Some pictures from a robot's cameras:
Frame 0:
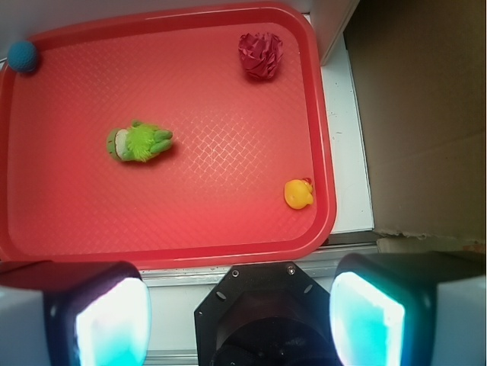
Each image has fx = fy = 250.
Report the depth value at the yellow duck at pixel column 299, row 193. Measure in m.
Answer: 0.284
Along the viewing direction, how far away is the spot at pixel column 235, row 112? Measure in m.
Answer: 0.310
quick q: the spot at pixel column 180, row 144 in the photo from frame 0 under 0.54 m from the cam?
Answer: yes
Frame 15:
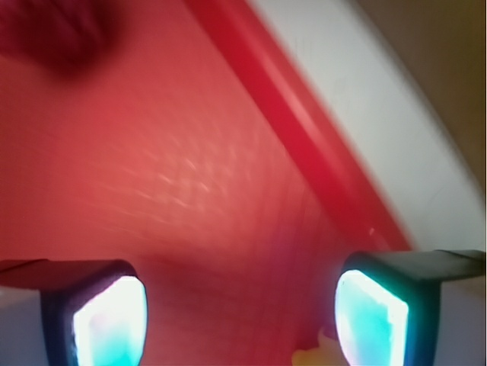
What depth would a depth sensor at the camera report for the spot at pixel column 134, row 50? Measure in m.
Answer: 0.115
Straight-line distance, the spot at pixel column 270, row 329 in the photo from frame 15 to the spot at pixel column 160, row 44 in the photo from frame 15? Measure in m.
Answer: 0.139
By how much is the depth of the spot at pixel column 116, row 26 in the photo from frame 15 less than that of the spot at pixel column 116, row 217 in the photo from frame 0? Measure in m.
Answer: 0.187
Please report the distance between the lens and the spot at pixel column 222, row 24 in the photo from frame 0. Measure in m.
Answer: 0.320
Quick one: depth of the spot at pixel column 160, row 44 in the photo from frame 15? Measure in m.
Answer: 0.115
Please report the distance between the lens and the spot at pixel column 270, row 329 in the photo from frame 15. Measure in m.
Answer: 0.107
